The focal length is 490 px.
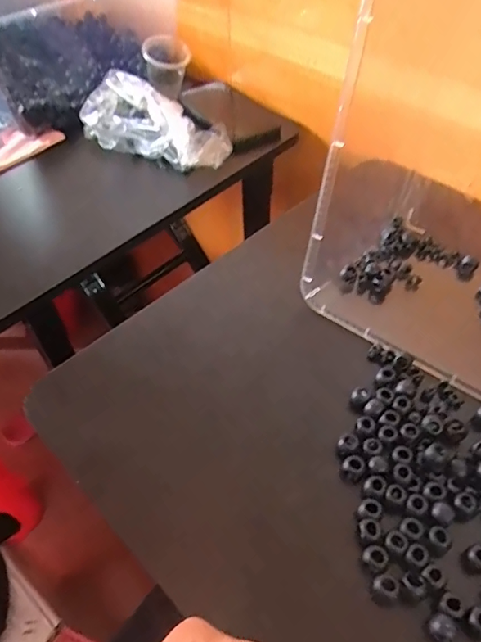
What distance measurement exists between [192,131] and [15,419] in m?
0.935

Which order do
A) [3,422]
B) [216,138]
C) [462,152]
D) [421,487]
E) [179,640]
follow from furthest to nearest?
1. [3,422]
2. [216,138]
3. [462,152]
4. [421,487]
5. [179,640]

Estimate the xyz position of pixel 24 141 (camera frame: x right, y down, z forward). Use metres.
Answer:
(-0.295, -0.245, 0.664)

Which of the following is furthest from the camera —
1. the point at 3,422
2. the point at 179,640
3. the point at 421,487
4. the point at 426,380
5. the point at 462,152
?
the point at 3,422

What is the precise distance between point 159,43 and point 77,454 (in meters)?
0.593

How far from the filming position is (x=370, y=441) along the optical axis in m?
0.349

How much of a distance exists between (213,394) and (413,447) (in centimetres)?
17.4

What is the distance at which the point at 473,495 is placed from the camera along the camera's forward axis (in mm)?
326

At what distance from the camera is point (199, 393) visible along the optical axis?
433 millimetres

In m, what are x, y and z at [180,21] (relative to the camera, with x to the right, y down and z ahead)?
(-0.084, -0.419, 0.682)

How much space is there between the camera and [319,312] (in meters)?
0.437

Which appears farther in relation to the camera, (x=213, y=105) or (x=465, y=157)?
(x=213, y=105)

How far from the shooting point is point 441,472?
1.100 feet

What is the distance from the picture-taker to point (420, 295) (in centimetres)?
47.5

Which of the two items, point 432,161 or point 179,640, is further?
point 432,161

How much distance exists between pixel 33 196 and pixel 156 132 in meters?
0.188

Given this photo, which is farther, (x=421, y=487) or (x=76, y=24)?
(x=76, y=24)

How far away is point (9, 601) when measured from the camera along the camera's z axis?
553 millimetres

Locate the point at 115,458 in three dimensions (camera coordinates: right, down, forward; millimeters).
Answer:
(-104, 115, 404)

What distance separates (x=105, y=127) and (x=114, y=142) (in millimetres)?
21

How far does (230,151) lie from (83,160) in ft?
0.644

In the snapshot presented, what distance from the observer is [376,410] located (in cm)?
36.3

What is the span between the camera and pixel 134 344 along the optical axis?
41.9cm
